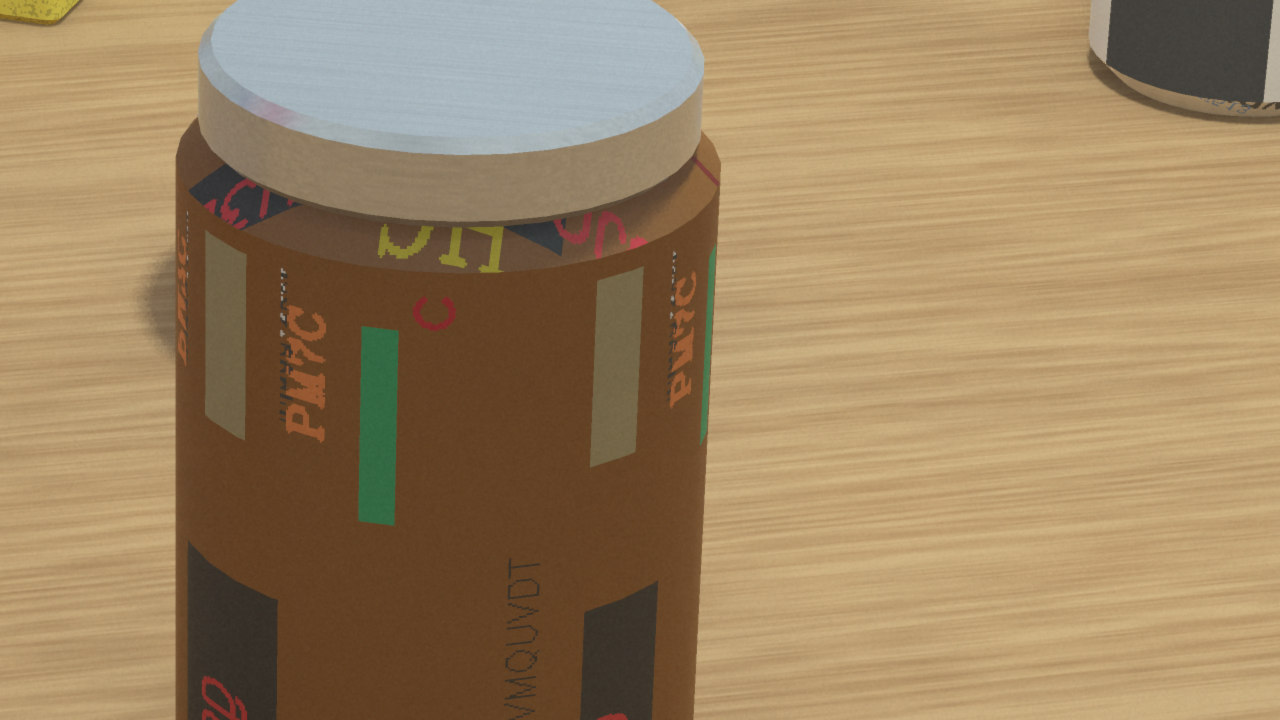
<question>When you look at this picture and think about how far things are from the camera, which would you say is nearer, the jar at (443, 362) or pixel (170, 346)?</question>
<answer>The jar at (443, 362).</answer>
<question>Which is farther away in this picture, pixel (981, 201) or pixel (331, 236)?</question>
<answer>Pixel (981, 201).</answer>
<question>How much distance lies between pixel (981, 201) and pixel (331, 236), point to point? No need to be exact.</question>
<answer>14 inches.</answer>
<question>At what distance from the camera does pixel (46, 669) appear? No need to be exact.</question>
<answer>36 inches.</answer>
<question>Which of the two, pixel (168, 455) or pixel (283, 32), is further from the camera?</question>
<answer>Pixel (168, 455).</answer>
<question>Along the viewing direction, how far away is pixel (516, 318)? No need to be exact.</question>
<answer>31 inches.</answer>
